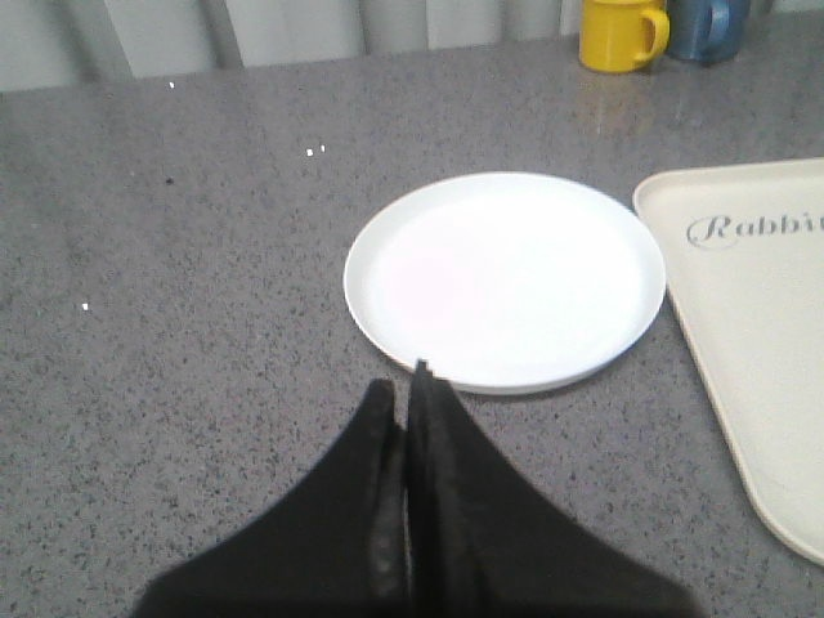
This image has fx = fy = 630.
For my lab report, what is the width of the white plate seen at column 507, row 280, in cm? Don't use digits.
eighteen centimetres

